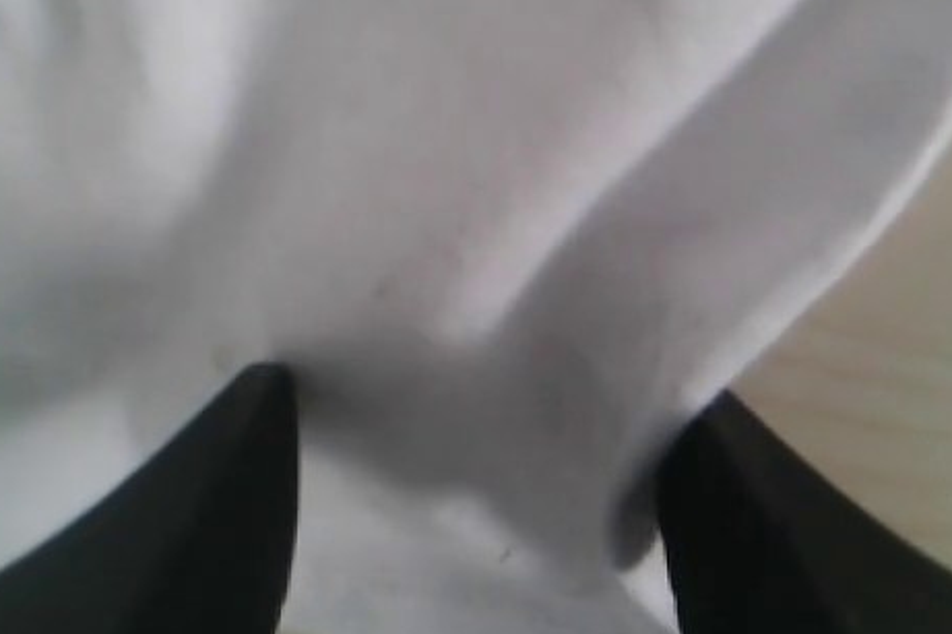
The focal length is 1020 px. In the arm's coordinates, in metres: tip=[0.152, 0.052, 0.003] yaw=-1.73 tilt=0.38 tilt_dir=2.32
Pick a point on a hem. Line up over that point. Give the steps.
Hem: at (521, 440)
Where the gripper would land: (500, 411)
Gap right in the picture ≈ 0.003 m
Gap up in the picture ≈ -0.005 m
Picture right, in the arm's axes = (cos(yaw), sin(yaw)) = (cos(-1.73), sin(-1.73)) = (-0.159, -0.987)
Picture up, in the arm's axes = (-sin(yaw), cos(yaw)) = (0.987, -0.159)
Move = gap right × picture right + gap up × picture up = 0.003 × (-0.159, -0.987) + (-0.005) × (0.987, -0.159) = (-0.005, -0.002) m
New position = tip + move = (0.152, 0.052) + (-0.005, -0.002) = (0.147, 0.050) m
Length of the move = √((-0.005)² + (-0.002)²) = 0.005 m
Lined up to begin with (within 0.02 m)? 0.005 < 0.02, so yes
